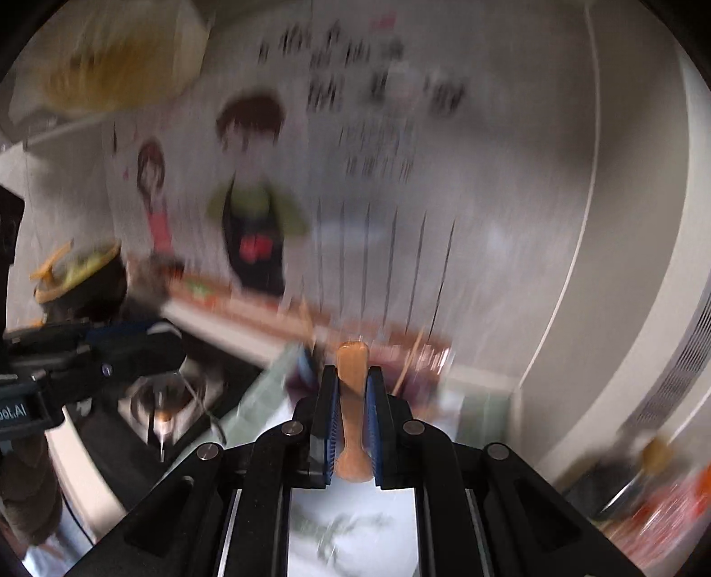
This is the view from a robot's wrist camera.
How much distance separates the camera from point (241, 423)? roughly 39.1cm
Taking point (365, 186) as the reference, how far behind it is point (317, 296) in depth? roughly 13.1cm
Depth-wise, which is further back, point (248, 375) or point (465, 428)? point (248, 375)
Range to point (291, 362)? roughly 52.3cm
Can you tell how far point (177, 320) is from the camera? roughly 64.8cm
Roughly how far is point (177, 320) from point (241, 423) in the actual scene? roughly 42.0cm
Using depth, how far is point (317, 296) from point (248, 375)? roughly 20.9cm
